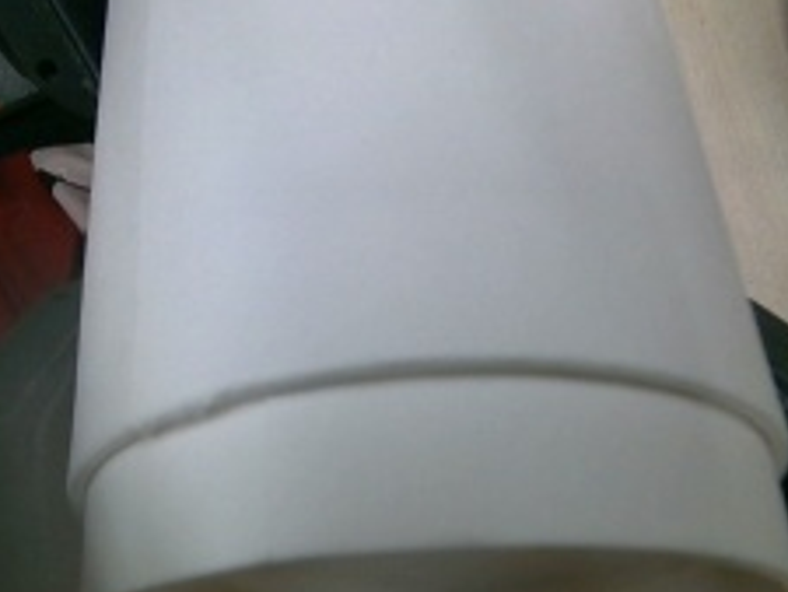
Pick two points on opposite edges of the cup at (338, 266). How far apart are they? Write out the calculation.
Physical size ~ 5.7 cm
Endpoints: (85, 266), (737, 266)
Size in pixels = 737 - 85 = 652 px
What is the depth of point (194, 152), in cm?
6.1
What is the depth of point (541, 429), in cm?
5.0
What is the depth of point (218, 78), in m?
0.06
